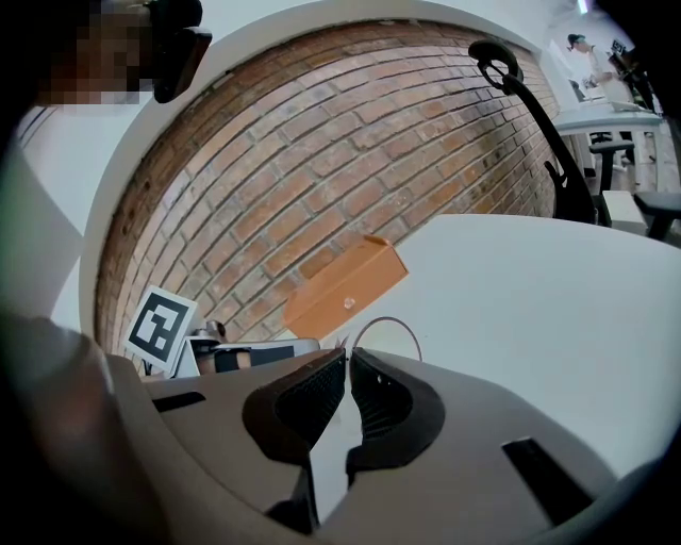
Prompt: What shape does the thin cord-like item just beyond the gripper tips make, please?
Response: A curved arc

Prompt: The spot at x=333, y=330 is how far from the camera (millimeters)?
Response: Around 294 mm.

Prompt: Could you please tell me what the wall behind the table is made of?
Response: Brick

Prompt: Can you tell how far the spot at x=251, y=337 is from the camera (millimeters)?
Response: Around 430 mm.

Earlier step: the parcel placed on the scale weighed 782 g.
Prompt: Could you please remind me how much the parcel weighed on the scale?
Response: The parcel weighed 782 g.

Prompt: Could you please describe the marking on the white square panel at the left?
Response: A blocky black-and-white marker pattern

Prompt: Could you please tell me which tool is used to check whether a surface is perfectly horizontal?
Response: A spirit level

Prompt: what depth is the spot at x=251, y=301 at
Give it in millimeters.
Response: Roughly 401 mm.

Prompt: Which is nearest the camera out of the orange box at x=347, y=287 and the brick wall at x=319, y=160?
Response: The closer one is the orange box.

